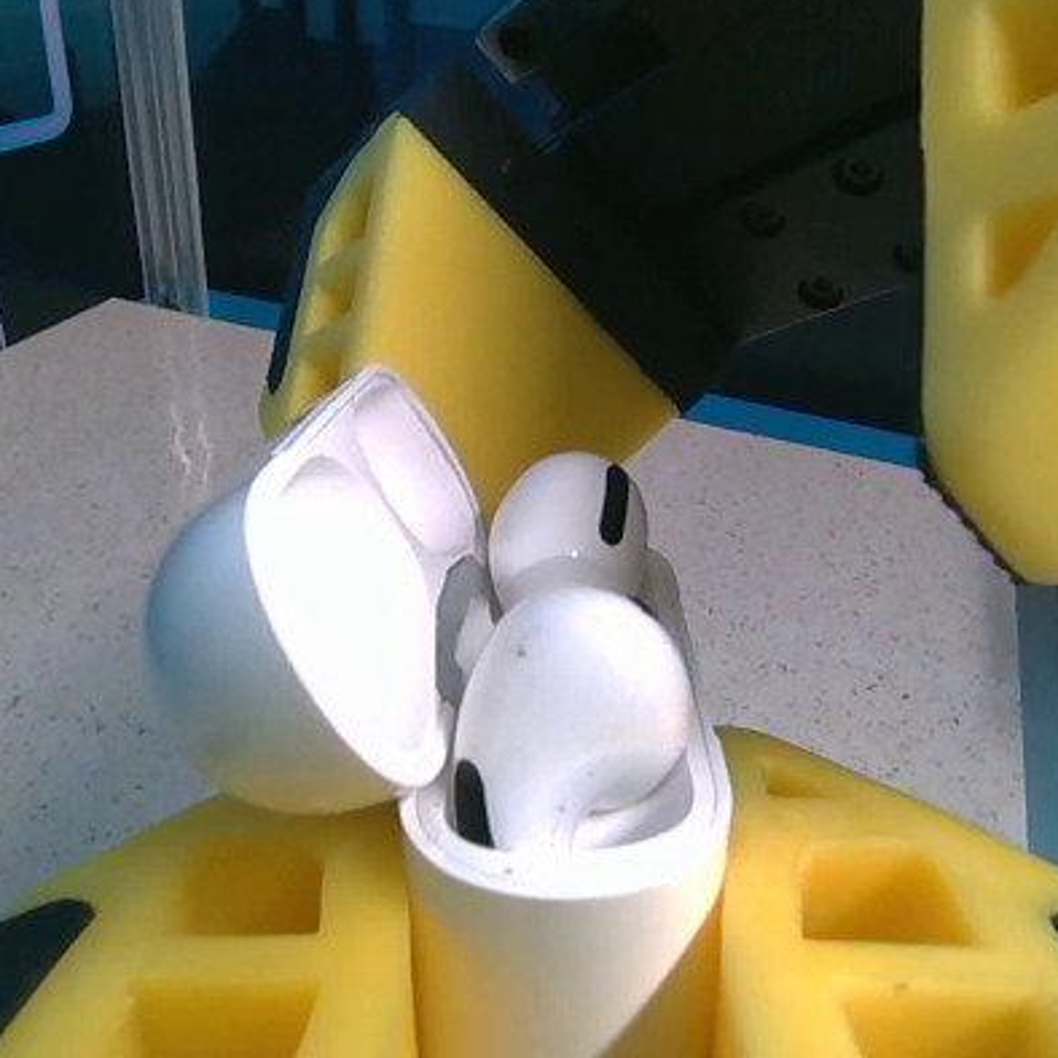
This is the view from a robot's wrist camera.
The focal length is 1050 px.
Operator: From the middle of the image, which direction, left or right, should a sideways sweep go so that it meets the lid on its way to the border?
A: left B: right
Robot: A: left
Operator: If the lid and the white stemmed plastic earbud @ (581,710) are sorted by x with reverse=True, which ends up last, the lid or the white stemmed plastic earbud @ (581,710)?
A: the lid B: the white stemmed plastic earbud
Robot: A: the lid
